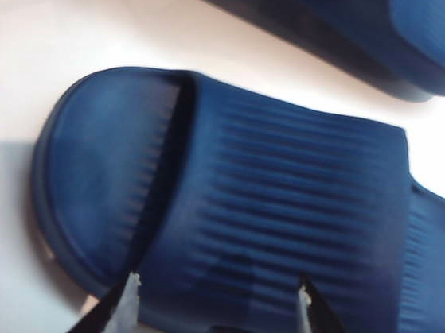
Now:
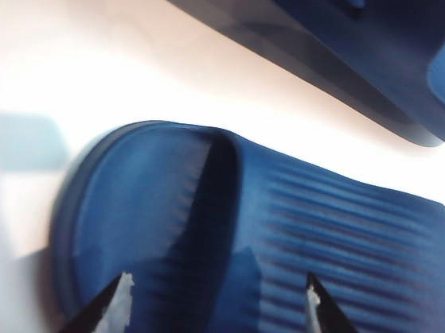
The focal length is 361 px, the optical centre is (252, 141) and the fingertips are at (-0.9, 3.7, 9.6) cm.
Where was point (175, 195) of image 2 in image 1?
[146, 134]
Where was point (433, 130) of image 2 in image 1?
[414, 81]
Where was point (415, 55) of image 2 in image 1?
out of view
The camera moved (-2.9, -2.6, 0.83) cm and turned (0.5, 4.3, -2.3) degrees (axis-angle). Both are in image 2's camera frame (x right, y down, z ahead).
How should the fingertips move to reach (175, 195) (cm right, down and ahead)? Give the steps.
Match in image 1: (146, 134)
Lens distortion: small
Corrected for the turn = (146, 134) rotated by (-0.5, -4.3, 2.3) degrees = (116, 132)
Shift in y = 132 − 195 = -63 px
Pixels from centre = 132 − 141 = -9 px
Depth = (focal length × move down − pixels from centre × move ahead) ÷ shift = (361 × (-2.6) − (-9) × 0.83) ÷ (-63) = (-938.6 − (-7.47)) ÷ (-63) = -931.13 ÷ (-63) = 14.8 cm
Right of the camera = (x − centre x) × depth ÷ focal length = (175 − 252) × 14.8 ÷ 361 = -3.2 cm
Down from the camera = (y − centre y) × depth ÷ focal length = (195 − 141) × 14.8 ÷ 361 = 2.2 cm
Offset = (right, down, depth) − fingertips = (-3.2, 2.2, 14.8) − (-0.9, 3.7, 9.6) = (-2.3, -1.5, 5.2) cm
Between the fingers? no
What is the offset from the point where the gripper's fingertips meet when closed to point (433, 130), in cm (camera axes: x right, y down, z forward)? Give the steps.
Match in image 1: (414, 81)
Lens distortion: small
Corrected for the turn = (414, 81) rotated by (-0.5, -4.3, 2.3) degrees = (384, 92)
Shift in x = 384 − 433 = -49 px
Pixels from centre = 384 − 252 = 132 px
Depth = (focal length × move right − pixels from centre × move ahead) ÷ shift = (361 × (-2.9) − 132 × 0.83) ÷ (-49) = (-1046.9 − 109.56) ÷ (-49) = -1156.46 ÷ (-49) = 23.6 cm
Right of the camera = (x − centre x) × depth ÷ focal length = (433 − 252) × 23.6 ÷ 361 = 11.8 cm
Down from the camera = (y − centre y) × depth ÷ focal length = (130 − 141) × 23.6 ÷ 361 = -0.7 cm
Offset = (right, down, depth) − fingertips = (11.8, -0.7, 23.6) − (-0.9, 3.7, 9.6) = (12.7, -4.4, 14.0) cm
Between the fingers? no
